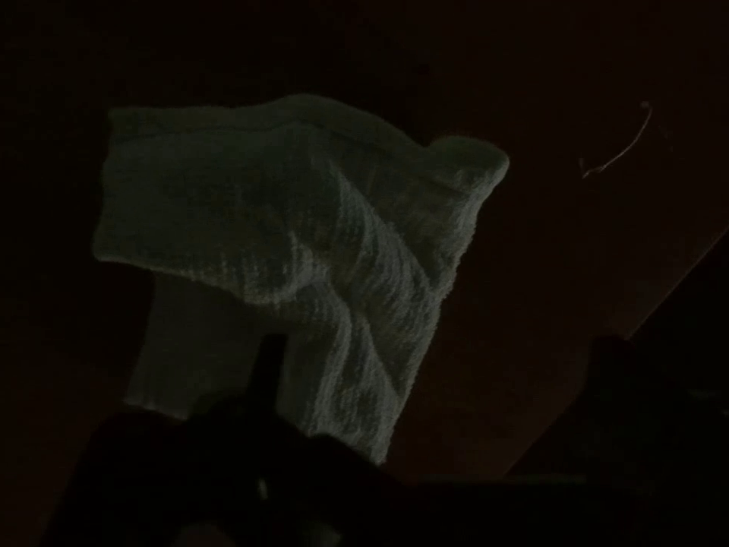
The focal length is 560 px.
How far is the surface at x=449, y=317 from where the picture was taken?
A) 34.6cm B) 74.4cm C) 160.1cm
A
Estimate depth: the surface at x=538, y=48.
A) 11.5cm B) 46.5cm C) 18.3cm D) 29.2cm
D
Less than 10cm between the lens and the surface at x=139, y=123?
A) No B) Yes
A
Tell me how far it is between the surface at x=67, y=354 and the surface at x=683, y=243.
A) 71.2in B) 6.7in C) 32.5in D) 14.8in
D
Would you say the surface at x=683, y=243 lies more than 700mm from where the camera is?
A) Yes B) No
B
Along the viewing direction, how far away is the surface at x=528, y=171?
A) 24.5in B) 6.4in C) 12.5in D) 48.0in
C
